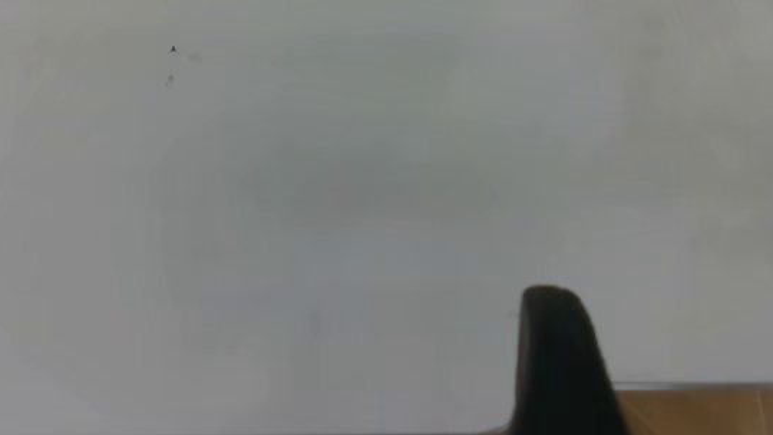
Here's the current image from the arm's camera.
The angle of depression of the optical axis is 69 degrees.
